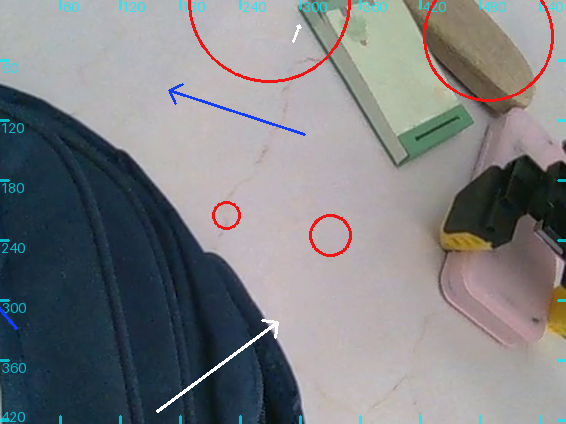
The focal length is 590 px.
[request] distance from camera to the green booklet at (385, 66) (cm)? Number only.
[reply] 46.4
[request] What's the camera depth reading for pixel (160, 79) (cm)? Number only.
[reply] 37.5
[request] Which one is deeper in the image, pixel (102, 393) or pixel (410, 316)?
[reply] pixel (410, 316)
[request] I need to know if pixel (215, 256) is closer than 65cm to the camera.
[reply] yes
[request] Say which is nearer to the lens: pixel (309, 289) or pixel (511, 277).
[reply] pixel (309, 289)
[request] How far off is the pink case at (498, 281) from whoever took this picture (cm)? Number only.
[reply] 42.5
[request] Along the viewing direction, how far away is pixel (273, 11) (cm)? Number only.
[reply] 44.7
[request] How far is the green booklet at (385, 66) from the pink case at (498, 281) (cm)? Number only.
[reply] 18.5
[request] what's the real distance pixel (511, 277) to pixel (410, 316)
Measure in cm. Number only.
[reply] 8.9
